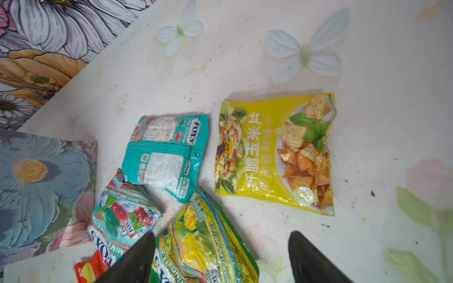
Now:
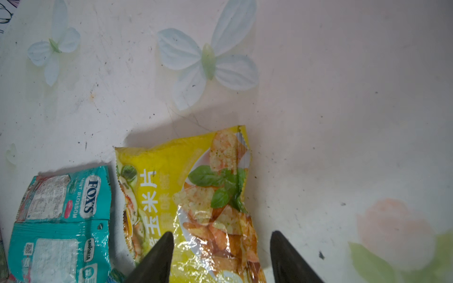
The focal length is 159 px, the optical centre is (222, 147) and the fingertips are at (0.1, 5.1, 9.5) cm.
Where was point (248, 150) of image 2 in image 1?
[333, 109]
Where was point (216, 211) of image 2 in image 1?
[304, 144]
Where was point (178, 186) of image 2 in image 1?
[280, 124]
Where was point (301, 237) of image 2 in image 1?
[358, 179]
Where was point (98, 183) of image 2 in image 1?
[199, 125]
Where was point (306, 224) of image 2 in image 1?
[364, 171]
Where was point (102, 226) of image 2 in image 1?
[198, 154]
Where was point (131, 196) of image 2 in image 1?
[238, 128]
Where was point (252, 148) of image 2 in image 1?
[336, 108]
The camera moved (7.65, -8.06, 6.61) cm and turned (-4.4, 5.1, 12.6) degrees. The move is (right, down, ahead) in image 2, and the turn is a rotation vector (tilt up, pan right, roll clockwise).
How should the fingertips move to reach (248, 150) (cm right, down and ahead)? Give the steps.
Same point in image 1: (333, 109)
Lens distortion: small
With the camera's turn undone = (333, 109) rotated by (4.4, -5.1, -12.6) degrees = (304, 77)
Shift in y = 77 - 150 = -73 px
Pixels from centre = 77 - 147 = -70 px
Depth = (focal length · move down - pixels from centre · move ahead) / shift = (159 · (-8.06) - (-70) · 6.61) / (-73) = (-1281.54 - (-462.7)) / (-73) = -818.84 / (-73) = 11.2 cm
Right of the camera = (x - centre x) · depth / focal length = (248 - 222) · 11.2 / 159 = 1.8 cm
Down from the camera = (y - centre y) · depth / focal length = (150 - 147) · 11.2 / 159 = 0.2 cm
Offset = (right, down, depth) - fingertips = (1.8, 0.2, 11.2) - (0.1, 5.1, 9.5) = (1.7, -4.9, 1.7) cm
Would the fingertips close on that exact spot? no
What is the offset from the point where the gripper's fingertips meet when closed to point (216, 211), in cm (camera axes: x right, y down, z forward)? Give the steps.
Same point in image 1: (304, 144)
Lens distortion: small
With the camera's turn undone = (304, 144) rotated by (4.4, -5.1, -12.6) degrees = (284, 116)
Shift in y = 116 - 211 = -95 px
Pixels from centre = 116 - 147 = -31 px
Depth = (focal length · move down - pixels from centre · move ahead) / shift = (159 · (-8.06) - (-31) · 6.61) / (-95) = (-1281.54 - (-204.91)) / (-95) = -1076.63 / (-95) = 11.3 cm
Right of the camera ≈ -0.4 cm
Down from the camera ≈ 4.3 cm
Offset = (right, down, depth) - fingertips = (-0.4, 4.3, 11.3) - (0.1, 5.1, 9.5) = (-0.5, -0.8, 1.8) cm
Would the fingertips close on that exact spot? no
